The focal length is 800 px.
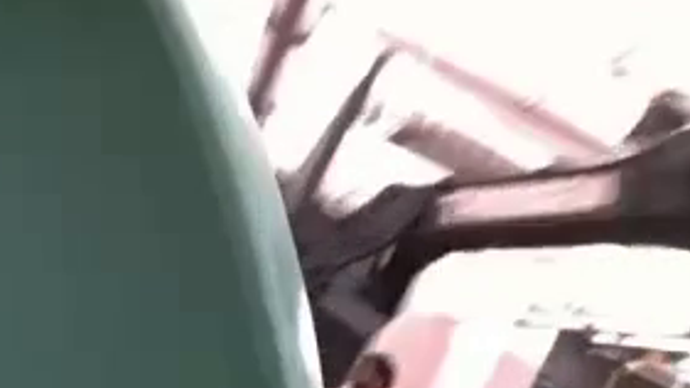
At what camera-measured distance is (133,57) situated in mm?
115

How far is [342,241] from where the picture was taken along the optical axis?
525mm

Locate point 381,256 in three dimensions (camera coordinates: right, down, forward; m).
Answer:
(0.022, 0.042, 0.525)

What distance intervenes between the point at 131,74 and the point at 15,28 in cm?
2.6

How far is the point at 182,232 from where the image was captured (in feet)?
0.381

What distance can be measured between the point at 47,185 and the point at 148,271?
0.025 m

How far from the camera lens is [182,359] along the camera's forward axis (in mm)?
118

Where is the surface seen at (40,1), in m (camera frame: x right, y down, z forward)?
(-0.048, -0.030, 0.122)

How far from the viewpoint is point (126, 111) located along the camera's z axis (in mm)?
118

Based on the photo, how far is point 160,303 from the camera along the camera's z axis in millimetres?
120

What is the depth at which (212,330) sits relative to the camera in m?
0.115

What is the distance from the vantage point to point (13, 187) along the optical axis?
0.133 m

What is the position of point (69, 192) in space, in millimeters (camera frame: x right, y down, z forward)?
(-45, 0, 127)

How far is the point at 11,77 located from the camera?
130 mm
